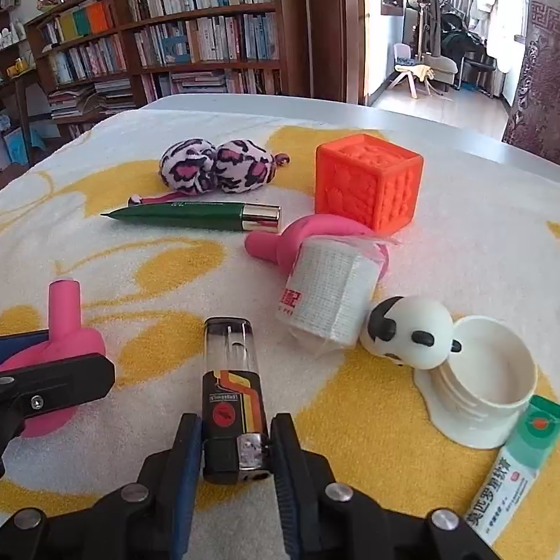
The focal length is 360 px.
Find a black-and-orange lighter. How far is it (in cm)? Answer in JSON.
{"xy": [230, 396], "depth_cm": 12.9}
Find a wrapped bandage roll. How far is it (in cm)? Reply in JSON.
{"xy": [329, 297], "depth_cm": 13.5}
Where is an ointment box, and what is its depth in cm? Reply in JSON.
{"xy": [515, 466], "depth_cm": 10.8}
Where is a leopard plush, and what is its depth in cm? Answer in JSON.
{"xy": [215, 163], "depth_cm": 23.8}
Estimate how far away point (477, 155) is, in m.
0.307
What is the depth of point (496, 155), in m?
0.311
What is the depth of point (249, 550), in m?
0.111
